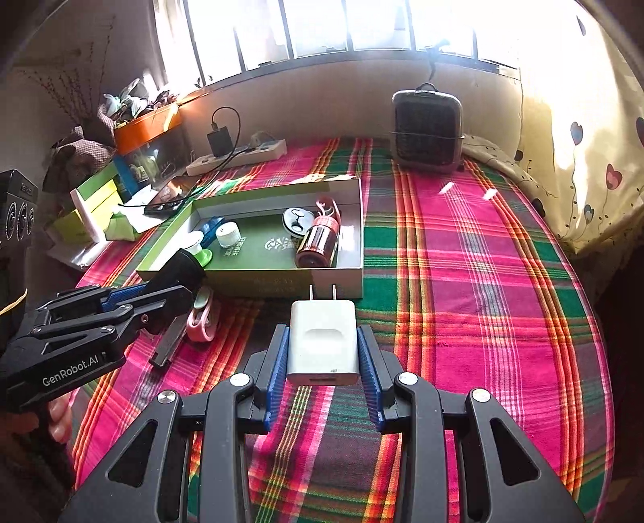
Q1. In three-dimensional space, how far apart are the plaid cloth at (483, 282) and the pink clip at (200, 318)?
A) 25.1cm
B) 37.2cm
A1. A

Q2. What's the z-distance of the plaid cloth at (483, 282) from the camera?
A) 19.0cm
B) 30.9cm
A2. A

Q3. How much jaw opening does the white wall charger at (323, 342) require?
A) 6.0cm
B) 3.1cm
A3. B

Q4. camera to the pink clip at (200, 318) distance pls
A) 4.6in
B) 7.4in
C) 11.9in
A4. B

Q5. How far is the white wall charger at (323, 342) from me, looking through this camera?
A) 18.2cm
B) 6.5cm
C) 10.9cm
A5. C

